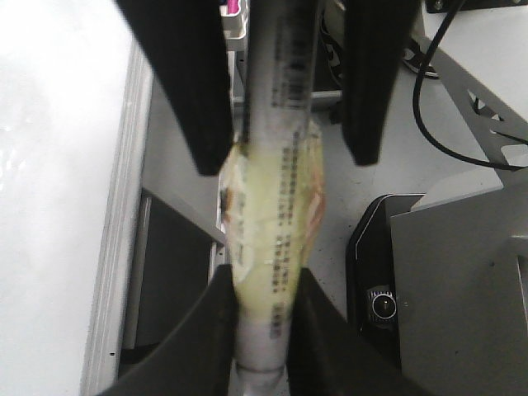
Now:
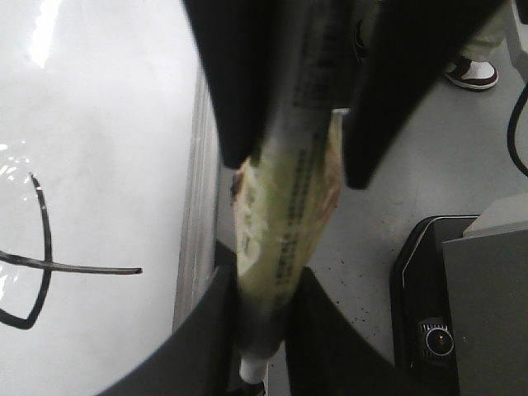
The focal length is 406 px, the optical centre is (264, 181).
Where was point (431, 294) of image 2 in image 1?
[380, 264]
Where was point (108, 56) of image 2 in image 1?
[46, 28]
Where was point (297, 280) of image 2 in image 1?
on the gripper
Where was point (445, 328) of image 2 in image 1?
[389, 295]
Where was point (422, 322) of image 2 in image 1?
[370, 290]
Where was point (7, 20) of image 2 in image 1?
out of view
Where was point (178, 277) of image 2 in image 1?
[107, 217]
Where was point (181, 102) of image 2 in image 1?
[115, 71]
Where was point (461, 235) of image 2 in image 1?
[408, 210]
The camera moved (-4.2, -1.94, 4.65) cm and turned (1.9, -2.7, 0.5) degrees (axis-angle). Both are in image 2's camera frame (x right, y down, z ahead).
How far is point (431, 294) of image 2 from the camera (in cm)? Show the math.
In image 1: (380, 264)
Lens distortion: small
With the camera's turn undone = (380, 264) rotated by (-1.9, 2.7, -0.5) degrees = (403, 278)
Shift in x = 403 − 431 = -28 px
Pixels from centre = 403 − 264 = 139 px
Depth = (focal length × move right − pixels from centre × move ahead) ÷ shift = (406 × (-4.2) − 139 × 4.65) ÷ (-28) = (-1705.2 − 646.35) ÷ (-28) = -2351.55 ÷ (-28) = 84.0 cm
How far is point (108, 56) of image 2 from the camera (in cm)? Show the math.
In image 1: (46, 28)
Lens distortion: small
With the camera's turn undone = (46, 28) rotated by (-1.9, 2.7, -0.5) degrees = (71, 48)
Shift in x = 71 − 108 = -37 px
Pixels from centre = 71 − 264 = -193 px
Depth = (focal length × move right − pixels from centre × move ahead) ÷ shift = (406 × (-4.2) − (-193) × 4.65) ÷ (-37) = (-1705.2 − (-897.45)) ÷ (-37) = -807.75 ÷ (-37) = 21.8 cm
